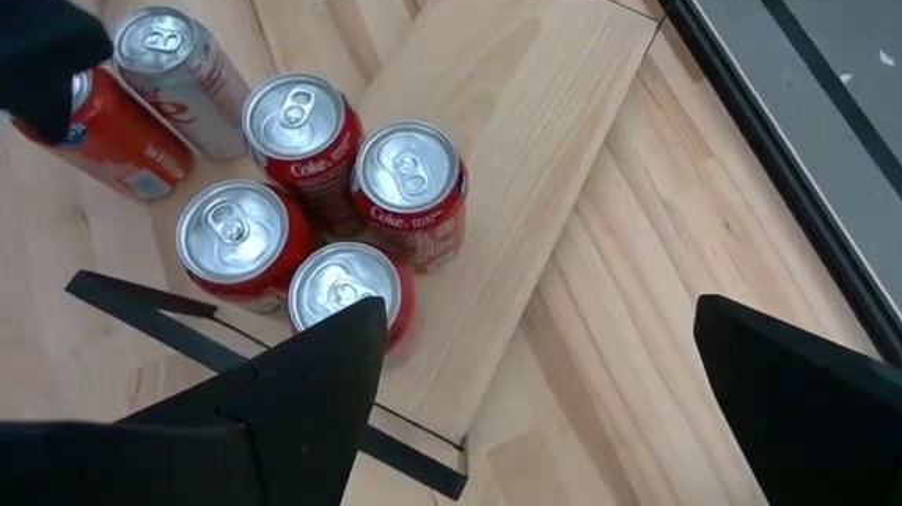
- sideways offset of the orange can at pixel (120, 145) from fingertips: 27.9 centimetres left
- fingertip approach offset of the plank at pixel (511, 68): 37.1 centimetres
- Vertical fingertip aim correction toward the plank at pixel (511, 68) (wrist cam): up
- remaining stroke from the fingertips to the orange can at pixel (120, 145): 25.9 centimetres
